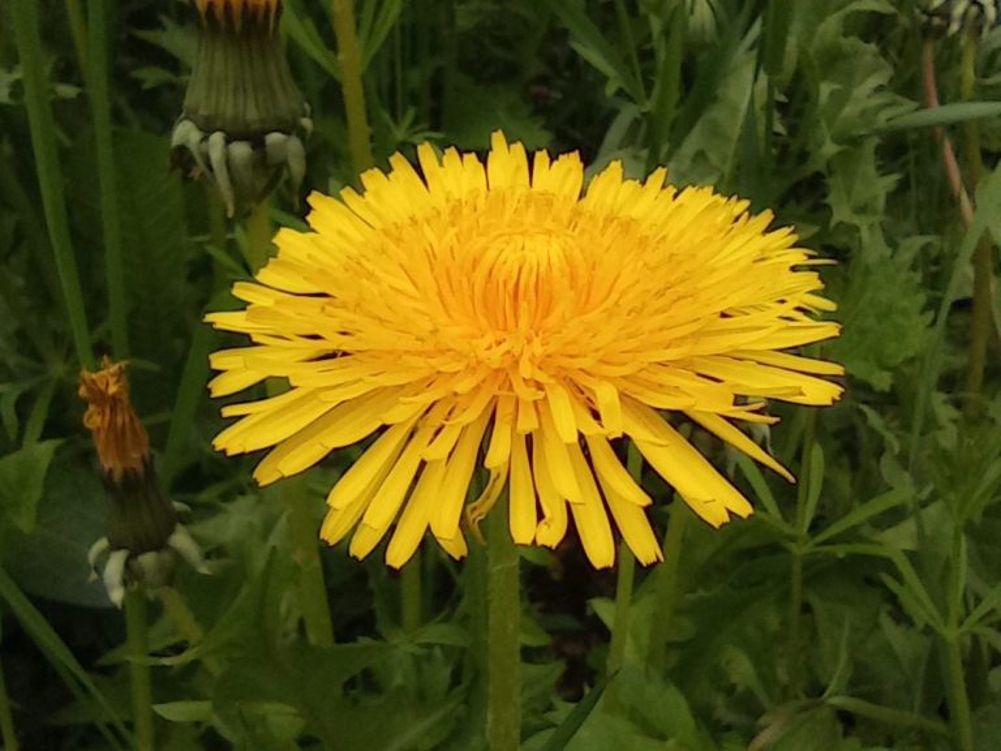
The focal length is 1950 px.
* **closer: the wilted bud at [129, 490] or the spot at [576, 599]:** The wilted bud at [129, 490].
* **spatial distance the spot at [232, 373] to the yellow petal at [458, 480]:** 2.4 cm.
* **depth at the yellow petal at [458, 480]:** 13.9 cm.
* **the spot at [687, 232] distance to camera:** 15.7 cm.
* **the spot at [576, 599] ↔ the wilted bud at [129, 490] distance:** 7.5 cm.
